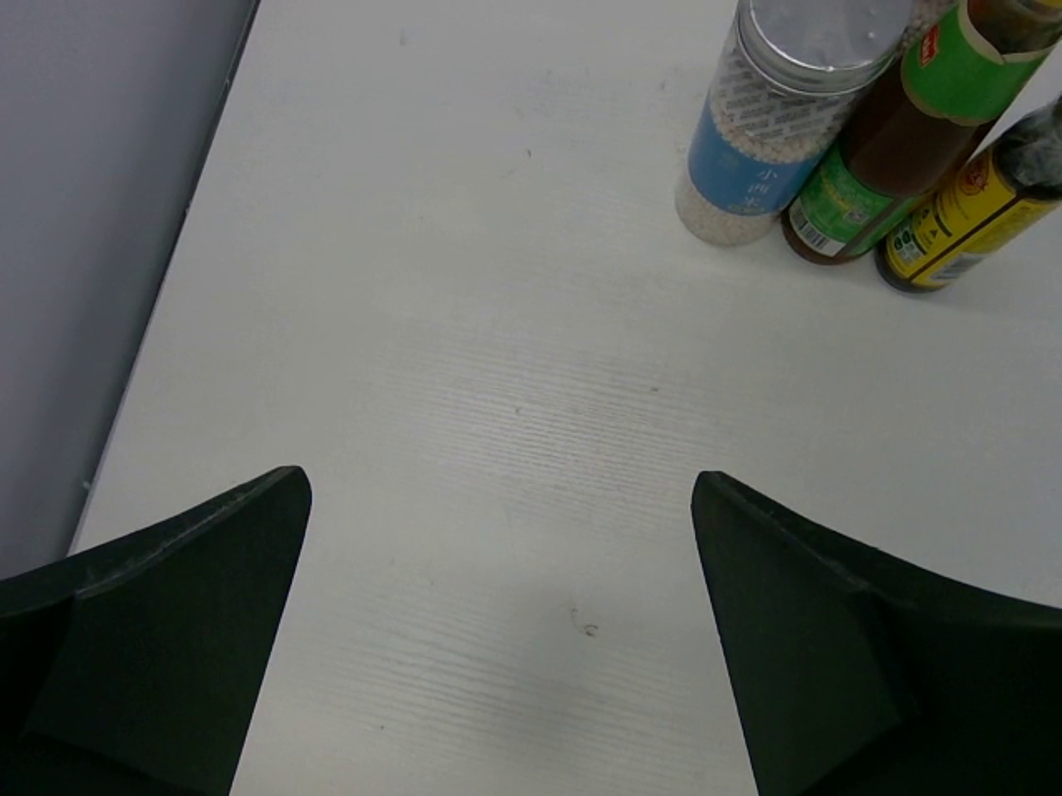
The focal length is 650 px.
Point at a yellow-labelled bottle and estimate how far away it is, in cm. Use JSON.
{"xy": [1008, 186], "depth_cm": 25.4}
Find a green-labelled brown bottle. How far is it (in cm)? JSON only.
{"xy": [935, 106], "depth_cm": 23.1}
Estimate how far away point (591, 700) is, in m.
0.32
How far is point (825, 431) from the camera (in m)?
0.34
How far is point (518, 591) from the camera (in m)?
0.33
